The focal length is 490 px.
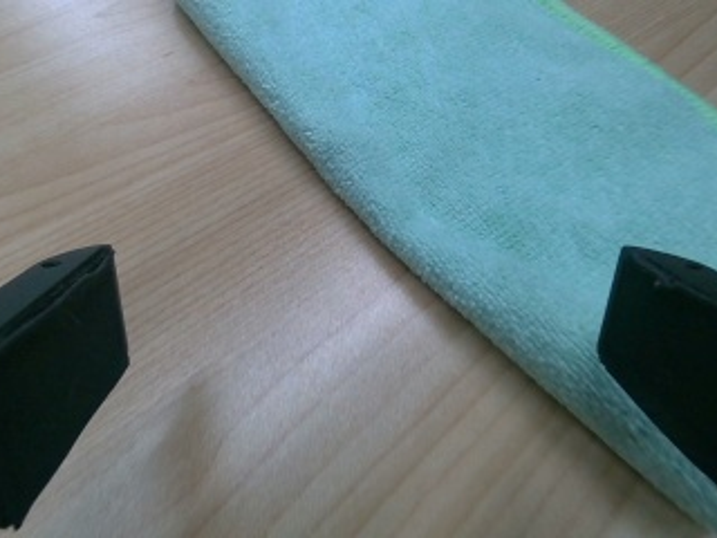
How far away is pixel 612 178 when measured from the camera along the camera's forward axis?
0.505ft

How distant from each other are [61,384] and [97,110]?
0.13 metres

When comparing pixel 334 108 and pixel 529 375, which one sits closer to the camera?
pixel 529 375

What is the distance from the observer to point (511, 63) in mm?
174

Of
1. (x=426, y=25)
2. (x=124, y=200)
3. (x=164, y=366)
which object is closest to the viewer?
(x=164, y=366)

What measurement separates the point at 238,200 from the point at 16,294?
87mm

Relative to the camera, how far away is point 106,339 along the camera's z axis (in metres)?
0.08

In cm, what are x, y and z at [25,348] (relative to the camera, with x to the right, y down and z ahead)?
(-4.3, 1.0, 6.1)

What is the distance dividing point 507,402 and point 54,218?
0.14m

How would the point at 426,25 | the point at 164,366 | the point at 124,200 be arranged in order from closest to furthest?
the point at 164,366
the point at 124,200
the point at 426,25

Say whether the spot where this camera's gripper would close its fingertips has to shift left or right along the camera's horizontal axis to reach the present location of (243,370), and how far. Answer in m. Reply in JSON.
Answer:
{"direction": "left", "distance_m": 0.033}

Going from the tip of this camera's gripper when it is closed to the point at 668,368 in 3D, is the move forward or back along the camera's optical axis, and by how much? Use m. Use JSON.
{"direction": "back", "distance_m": 0.033}

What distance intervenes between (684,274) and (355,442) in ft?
0.25

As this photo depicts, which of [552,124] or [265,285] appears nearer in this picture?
[265,285]

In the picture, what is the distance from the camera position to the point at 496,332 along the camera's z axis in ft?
0.42

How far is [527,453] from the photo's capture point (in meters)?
0.12

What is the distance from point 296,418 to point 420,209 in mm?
70

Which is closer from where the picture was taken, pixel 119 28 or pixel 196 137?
pixel 196 137

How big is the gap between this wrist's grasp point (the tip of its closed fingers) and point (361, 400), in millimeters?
33

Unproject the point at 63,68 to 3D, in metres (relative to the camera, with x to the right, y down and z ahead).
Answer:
(-0.107, -0.073, 0.170)

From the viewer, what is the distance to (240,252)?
0.14 metres

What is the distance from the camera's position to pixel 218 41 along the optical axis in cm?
17.1

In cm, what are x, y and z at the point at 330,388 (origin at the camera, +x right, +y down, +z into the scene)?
(-0.7, 3.0, 12.3)

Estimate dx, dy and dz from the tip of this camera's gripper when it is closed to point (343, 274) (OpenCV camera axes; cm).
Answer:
(-0.8, 0.0, 2.7)

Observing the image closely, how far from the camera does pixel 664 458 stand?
101 millimetres

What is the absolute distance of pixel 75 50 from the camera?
0.574 ft

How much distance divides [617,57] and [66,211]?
7.66 inches
